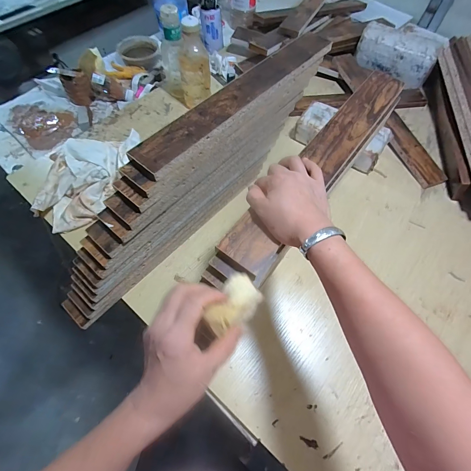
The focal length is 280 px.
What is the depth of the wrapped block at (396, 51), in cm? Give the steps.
Endpoints: (363, 30), (433, 66)
Physical size ≈ 22.9 cm
Size in the image = √((433 − 363)² + (66 − 30)²) = 79 px
Depth = focal length × physical size / size in the image = 280 × 22.9 / 79 = 81.2 cm
